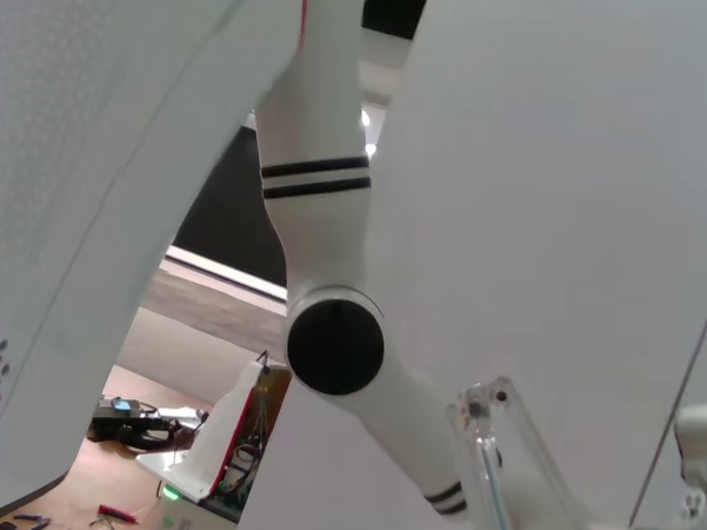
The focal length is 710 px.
The surface at (x=394, y=176) sits 0.816 m from the camera.
Between the surface at (x=274, y=482) and the surface at (x=235, y=325), the lens is nearest to the surface at (x=274, y=482).
Of the surface at (x=187, y=279) and the surface at (x=435, y=197), the more distant from the viewpoint is the surface at (x=187, y=279).
The surface at (x=118, y=450) sits 2.085 m from the camera.
The direct distance between the surface at (x=187, y=279) and the surface at (x=394, y=176) works out to 3.127 m.
A string stretched from the surface at (x=118, y=450) to the surface at (x=469, y=312) would measure 1.610 m.
Relative to the camera, the surface at (x=469, y=312) sits at a depth of 0.780 m.
